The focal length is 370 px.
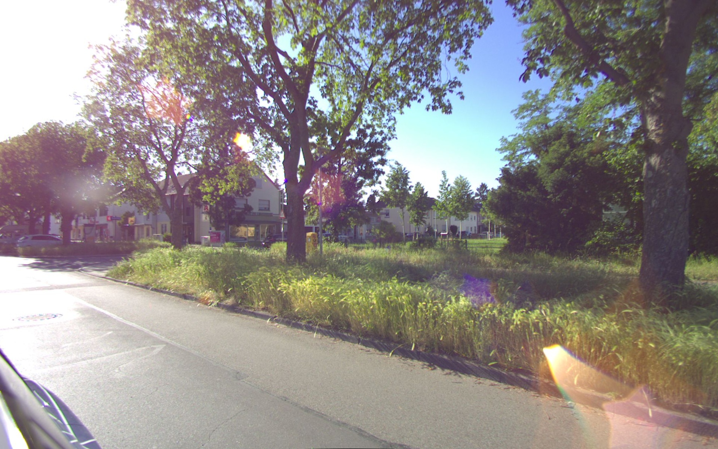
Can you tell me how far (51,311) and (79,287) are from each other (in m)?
4.25

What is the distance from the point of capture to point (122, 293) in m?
10.2

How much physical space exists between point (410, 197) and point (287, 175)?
22.3 meters

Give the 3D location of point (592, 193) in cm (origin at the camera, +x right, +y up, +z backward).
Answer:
(895, 109, -1399)

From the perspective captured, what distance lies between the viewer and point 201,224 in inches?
1562

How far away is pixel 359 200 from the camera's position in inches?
981

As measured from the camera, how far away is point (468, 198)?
39.8 m

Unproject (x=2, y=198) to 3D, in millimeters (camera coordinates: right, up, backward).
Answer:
(-35160, 2456, -37401)

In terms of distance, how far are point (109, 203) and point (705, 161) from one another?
3875 centimetres

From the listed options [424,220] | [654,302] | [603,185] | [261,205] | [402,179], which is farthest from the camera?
[261,205]

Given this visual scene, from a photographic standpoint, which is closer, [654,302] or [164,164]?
[654,302]

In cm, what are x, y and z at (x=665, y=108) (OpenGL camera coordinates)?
(440, 158, -527)

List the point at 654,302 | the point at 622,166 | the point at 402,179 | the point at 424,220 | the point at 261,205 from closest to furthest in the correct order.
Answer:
the point at 654,302
the point at 622,166
the point at 402,179
the point at 424,220
the point at 261,205

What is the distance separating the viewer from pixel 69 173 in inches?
1127

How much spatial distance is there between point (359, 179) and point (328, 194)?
6.60ft

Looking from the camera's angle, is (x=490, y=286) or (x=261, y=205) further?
(x=261, y=205)

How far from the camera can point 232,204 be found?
140 feet

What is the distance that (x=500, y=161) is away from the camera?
3055 centimetres

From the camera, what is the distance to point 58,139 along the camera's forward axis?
89.2 ft

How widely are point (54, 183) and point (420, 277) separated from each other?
30603mm

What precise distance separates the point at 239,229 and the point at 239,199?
11.2 ft

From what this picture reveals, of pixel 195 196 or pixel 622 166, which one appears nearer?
pixel 622 166

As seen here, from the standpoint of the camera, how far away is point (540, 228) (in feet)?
52.3
